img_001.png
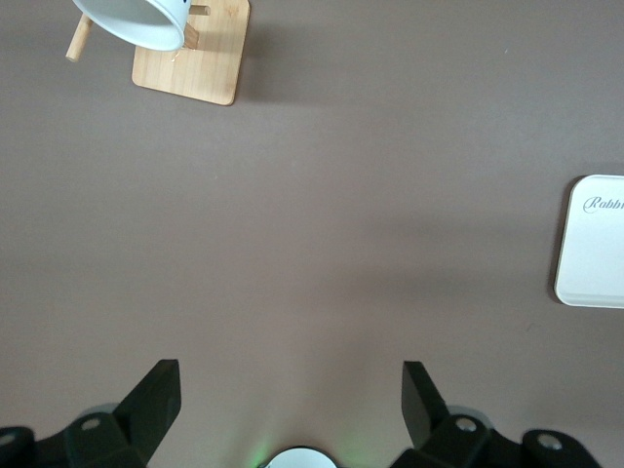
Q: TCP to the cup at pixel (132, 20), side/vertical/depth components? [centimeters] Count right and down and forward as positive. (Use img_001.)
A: [-16.6, -25.3, 21.8]
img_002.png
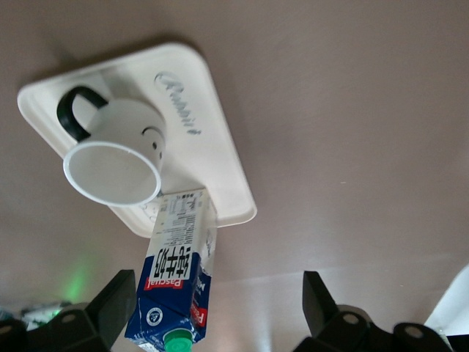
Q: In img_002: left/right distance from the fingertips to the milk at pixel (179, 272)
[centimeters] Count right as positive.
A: -5.9
